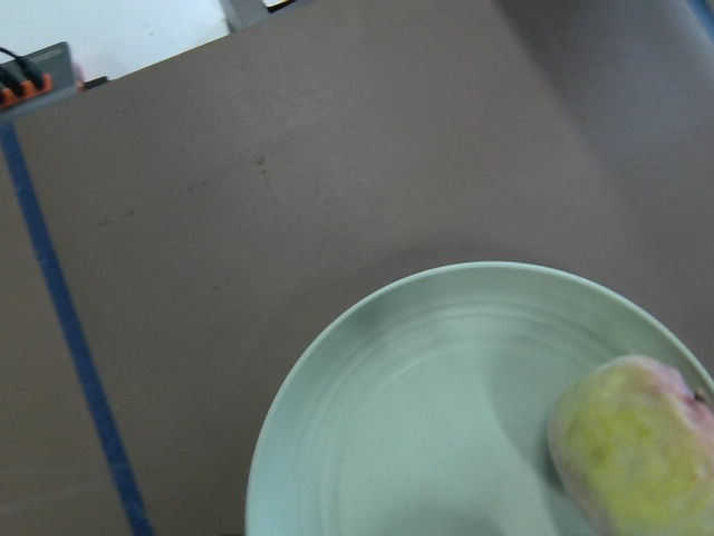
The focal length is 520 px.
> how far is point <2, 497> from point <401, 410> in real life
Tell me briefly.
The distance of point <401, 410> from point <2, 497> is about 20.4 cm.
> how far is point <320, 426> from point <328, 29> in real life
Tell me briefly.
The distance of point <328, 29> from point <320, 426> is about 22.3 cm.
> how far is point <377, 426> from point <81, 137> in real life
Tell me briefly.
The distance of point <81, 137> from point <377, 426> is about 22.7 cm.
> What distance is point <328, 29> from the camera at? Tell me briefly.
Point <328, 29> is at a depth of 30.3 cm.
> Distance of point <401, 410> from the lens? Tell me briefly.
The distance from the camera to point <401, 410> is 25.8 cm.
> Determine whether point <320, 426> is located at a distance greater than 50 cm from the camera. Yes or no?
No
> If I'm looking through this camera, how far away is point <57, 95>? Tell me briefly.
Seen from the camera, point <57, 95> lies at a depth of 36.7 cm.
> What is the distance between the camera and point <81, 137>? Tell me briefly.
Along the camera's viewing axis, point <81, 137> is 29.1 cm out.
